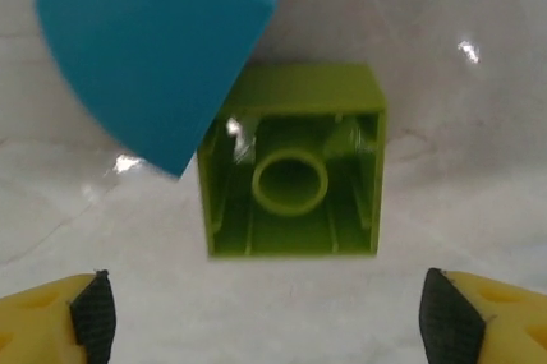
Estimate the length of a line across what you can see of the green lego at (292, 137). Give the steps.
Actual span ≈ 3.5 cm
Edges: (292, 65), (292, 254)
Apparent span = 254 − 65 = 189 px
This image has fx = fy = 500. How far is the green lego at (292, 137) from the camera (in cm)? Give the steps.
Depth = focal length × actual span ÷ apparent span = 500 × 3.5 ÷ 189 = 9.3 cm
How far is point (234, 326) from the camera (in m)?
0.13
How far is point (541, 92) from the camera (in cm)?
10.2
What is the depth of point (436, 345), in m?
0.09
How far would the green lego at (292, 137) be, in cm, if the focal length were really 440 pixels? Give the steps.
Depth = focal length × actual span ÷ apparent span = 440 × 3.5 ÷ 189 = 8.1 cm
